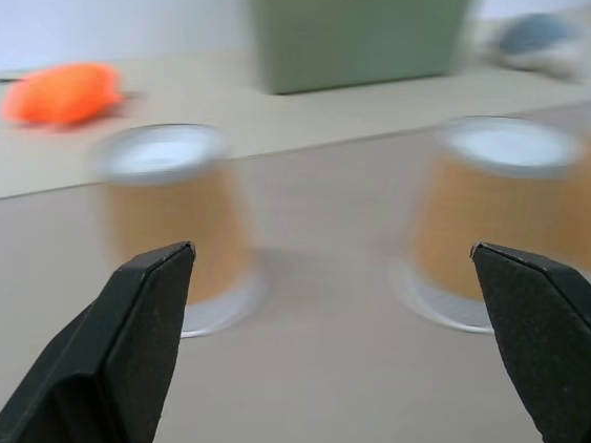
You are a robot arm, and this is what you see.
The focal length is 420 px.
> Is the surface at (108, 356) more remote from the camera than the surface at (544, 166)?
No.
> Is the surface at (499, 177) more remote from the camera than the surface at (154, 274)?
Yes.
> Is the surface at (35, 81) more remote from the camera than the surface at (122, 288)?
Yes.
